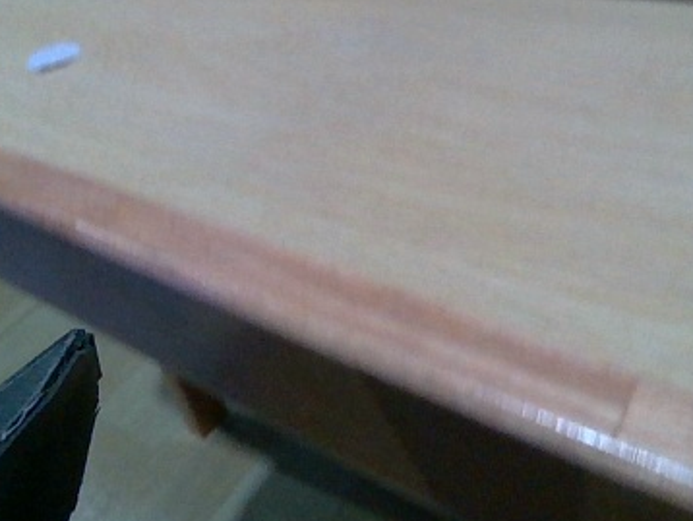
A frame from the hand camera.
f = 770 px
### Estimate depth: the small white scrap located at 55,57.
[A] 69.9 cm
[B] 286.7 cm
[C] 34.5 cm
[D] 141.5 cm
[C]

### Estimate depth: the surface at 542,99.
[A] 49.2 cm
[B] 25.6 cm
[B]

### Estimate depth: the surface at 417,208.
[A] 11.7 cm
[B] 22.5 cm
[B]

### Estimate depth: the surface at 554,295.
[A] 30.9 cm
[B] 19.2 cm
[B]

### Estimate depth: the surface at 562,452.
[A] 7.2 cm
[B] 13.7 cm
[B]

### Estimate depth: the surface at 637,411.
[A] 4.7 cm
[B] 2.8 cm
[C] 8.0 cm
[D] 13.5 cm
[D]

